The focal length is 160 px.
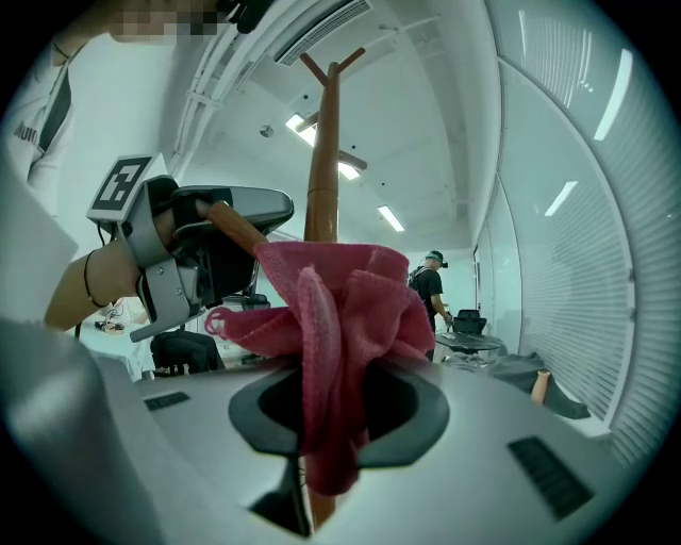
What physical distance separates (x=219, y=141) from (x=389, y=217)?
3.313 meters

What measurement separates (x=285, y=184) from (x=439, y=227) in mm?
3987

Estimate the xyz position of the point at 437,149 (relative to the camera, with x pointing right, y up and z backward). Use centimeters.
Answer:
(150.0, 191.0, -193.7)

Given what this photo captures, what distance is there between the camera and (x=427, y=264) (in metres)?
1.618

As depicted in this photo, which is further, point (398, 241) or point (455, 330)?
point (398, 241)

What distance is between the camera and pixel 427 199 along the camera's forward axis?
10.514 ft

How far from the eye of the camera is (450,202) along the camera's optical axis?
10.327 feet

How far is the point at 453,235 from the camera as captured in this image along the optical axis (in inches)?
146.21

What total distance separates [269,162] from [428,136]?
8.302ft

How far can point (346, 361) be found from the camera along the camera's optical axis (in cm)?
8.7

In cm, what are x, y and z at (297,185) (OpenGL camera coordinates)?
(-89.2, 170.7, -291.9)

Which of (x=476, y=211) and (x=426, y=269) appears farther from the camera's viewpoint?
(x=476, y=211)

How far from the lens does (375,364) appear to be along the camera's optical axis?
0.275ft

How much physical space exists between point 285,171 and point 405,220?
3.266 m

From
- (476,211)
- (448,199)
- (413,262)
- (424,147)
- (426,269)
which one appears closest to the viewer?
(426,269)

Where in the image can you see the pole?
[322,160]

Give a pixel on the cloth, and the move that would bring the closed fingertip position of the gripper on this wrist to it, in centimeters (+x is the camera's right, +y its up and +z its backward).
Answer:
[335, 319], offset (0.3, 2.6, 2.0)

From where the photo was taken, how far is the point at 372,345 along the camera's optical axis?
0.089 metres

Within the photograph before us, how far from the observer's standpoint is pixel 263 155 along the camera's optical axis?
2.123 metres
